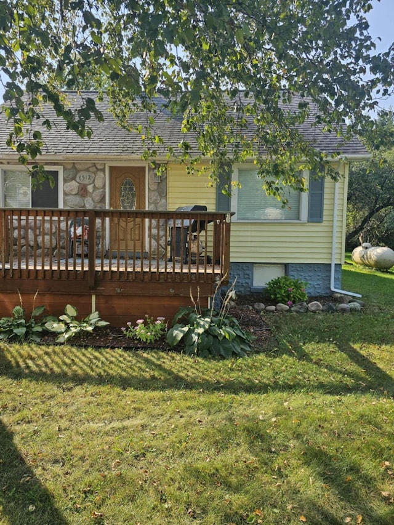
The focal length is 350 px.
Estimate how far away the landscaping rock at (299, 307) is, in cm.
637.1
